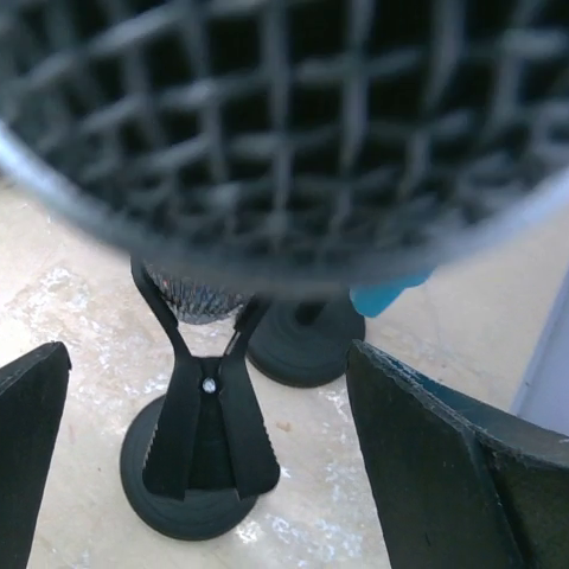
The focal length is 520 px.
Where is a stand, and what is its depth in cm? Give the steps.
Pixel: (306, 331)
Edge pixels: (304, 303), (310, 387)
Size in the image = √((310 - 304)² + (387 - 303)²) = 84 px
Real size ≈ 6.8 cm
Depth = focal length × real size / size in the image = 520 × 6.8 / 84 = 42.1 cm
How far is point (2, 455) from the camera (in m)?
0.102
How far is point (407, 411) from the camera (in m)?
0.110
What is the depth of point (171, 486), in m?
0.137
